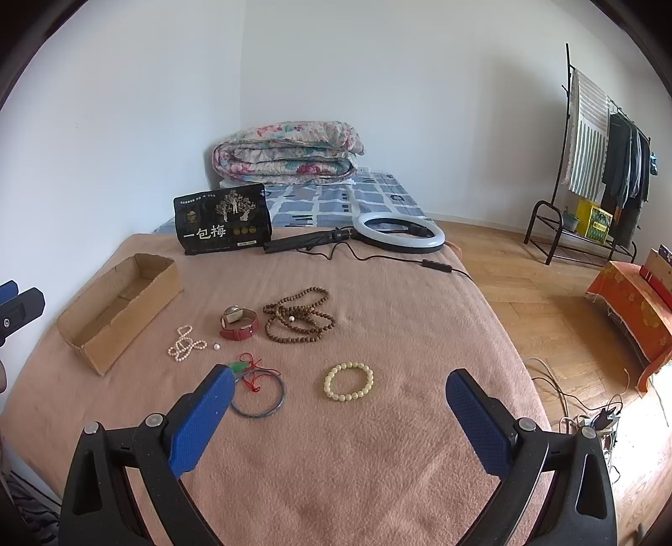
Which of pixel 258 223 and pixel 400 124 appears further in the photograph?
pixel 400 124

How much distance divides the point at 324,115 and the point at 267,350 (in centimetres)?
157.5

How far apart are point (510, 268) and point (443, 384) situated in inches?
51.07

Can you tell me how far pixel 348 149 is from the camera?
1.069 metres

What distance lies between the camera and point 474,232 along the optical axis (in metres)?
1.619

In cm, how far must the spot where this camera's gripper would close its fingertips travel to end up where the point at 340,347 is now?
23.0

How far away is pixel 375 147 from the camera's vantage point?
1.481 m

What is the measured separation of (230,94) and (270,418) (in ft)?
5.577

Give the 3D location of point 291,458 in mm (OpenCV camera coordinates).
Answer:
(-48, 173, 225)

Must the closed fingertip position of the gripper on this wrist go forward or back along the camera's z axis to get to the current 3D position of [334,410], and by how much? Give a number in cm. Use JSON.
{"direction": "forward", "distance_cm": 14.7}

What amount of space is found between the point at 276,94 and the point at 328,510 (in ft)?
6.127

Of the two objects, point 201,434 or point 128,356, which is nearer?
point 201,434

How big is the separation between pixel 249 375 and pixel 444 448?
25.3 centimetres

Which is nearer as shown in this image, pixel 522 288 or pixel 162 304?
pixel 162 304

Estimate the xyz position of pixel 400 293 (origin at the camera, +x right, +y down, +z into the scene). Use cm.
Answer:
(11.2, 0.3, 46.2)

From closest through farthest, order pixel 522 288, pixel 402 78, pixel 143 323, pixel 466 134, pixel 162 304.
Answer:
pixel 143 323 → pixel 162 304 → pixel 522 288 → pixel 402 78 → pixel 466 134

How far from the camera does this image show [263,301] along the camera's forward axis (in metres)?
0.432

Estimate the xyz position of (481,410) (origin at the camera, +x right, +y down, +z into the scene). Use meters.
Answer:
(0.049, 0.041, 0.073)

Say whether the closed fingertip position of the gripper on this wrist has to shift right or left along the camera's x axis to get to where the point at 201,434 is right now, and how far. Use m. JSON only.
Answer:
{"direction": "left", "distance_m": 0.049}

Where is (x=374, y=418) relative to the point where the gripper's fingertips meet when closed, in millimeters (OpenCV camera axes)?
(40, 108, 138)

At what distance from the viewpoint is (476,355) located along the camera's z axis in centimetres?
34.1

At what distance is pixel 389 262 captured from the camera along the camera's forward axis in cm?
55.2

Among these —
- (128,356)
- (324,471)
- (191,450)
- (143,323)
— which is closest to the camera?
(191,450)

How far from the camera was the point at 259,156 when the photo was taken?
108.7 centimetres

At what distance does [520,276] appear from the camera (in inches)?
46.39

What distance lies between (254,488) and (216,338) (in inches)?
9.00

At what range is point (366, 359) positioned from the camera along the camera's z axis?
13.35 inches
